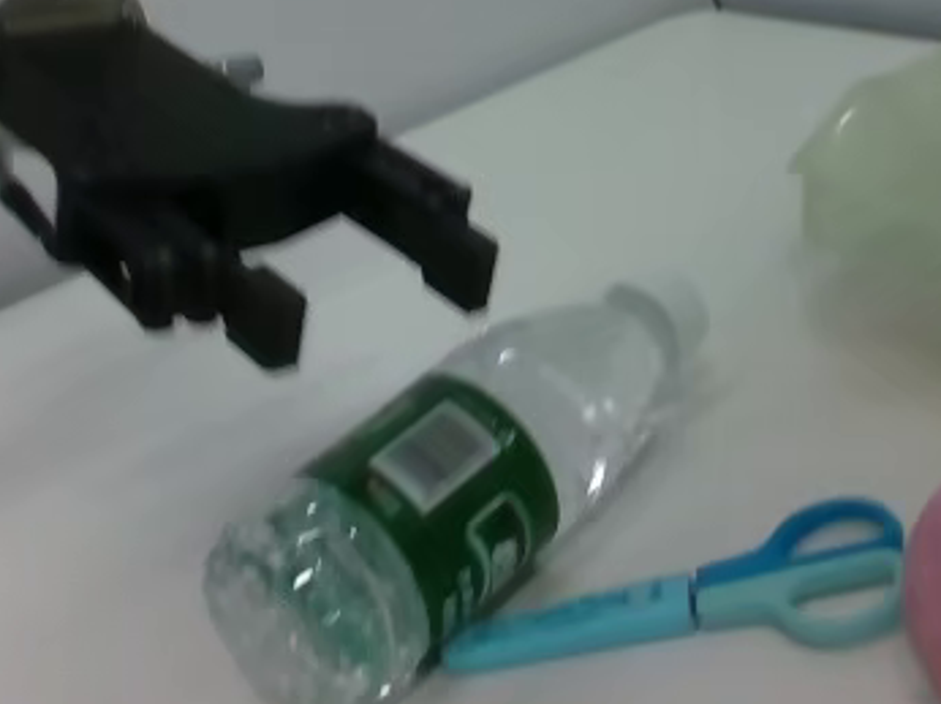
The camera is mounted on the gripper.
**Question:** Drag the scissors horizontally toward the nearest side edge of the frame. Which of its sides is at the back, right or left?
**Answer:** left

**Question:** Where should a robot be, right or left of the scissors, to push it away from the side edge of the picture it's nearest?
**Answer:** right

